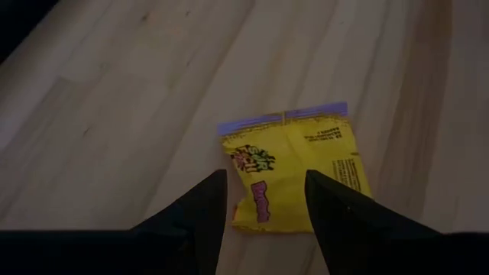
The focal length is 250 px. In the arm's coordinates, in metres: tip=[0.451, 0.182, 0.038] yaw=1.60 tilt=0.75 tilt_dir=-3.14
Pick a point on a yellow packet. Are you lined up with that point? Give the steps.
Yellow packet: at (294, 176)
Going straight down, the gripper lands at: (264, 191)
Gap right in the picture ≈ 0.016 m
Gap up in the picture ≈ 0.009 m
Picture right, in the arm's axes = (cos(yaw), sin(yaw)) = (cos(1.60), sin(1.60)) = (-0.029, 1.000)
Picture up, in the arm's axes = (-sin(yaw), cos(yaw)) = (-1.000, -0.029)
Move = gap right × picture right + gap up × picture up = 0.016 × (-0.029, 1.000) + 0.009 × (-1.000, -0.029) = (-0.009, 0.016) m
New position = tip + move = (0.451, 0.182) + (-0.009, 0.016) = (0.442, 0.198) m
Distance to move = √((-0.009)² + 0.016²) = 0.018 m
Lined up (within 0.02 m)? 0.018 < 0.02, so yes
